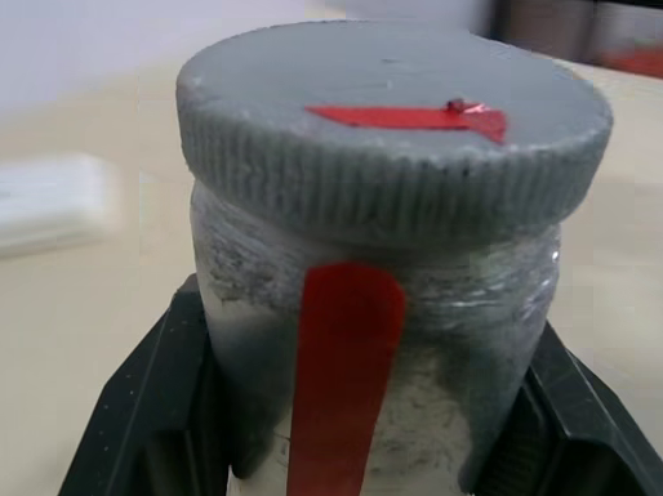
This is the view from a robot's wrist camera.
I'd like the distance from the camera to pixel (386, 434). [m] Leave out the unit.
0.060
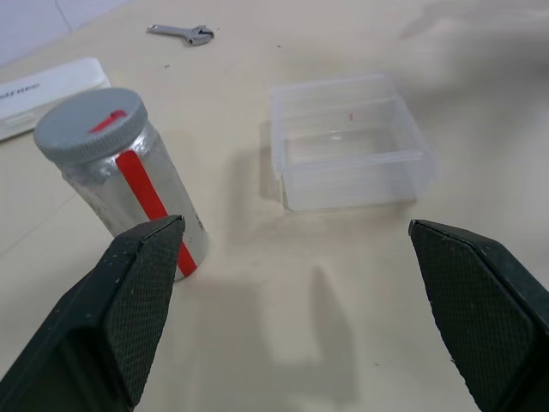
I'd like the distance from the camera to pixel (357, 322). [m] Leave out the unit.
0.180
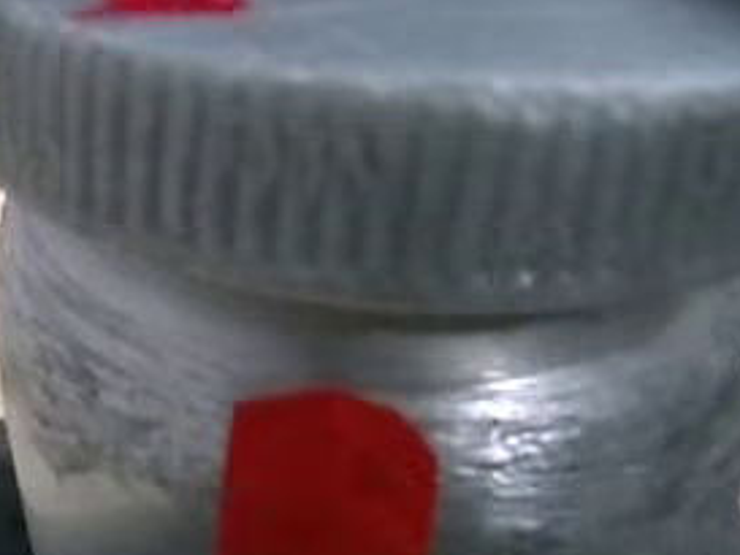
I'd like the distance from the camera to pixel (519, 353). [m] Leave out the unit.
0.053
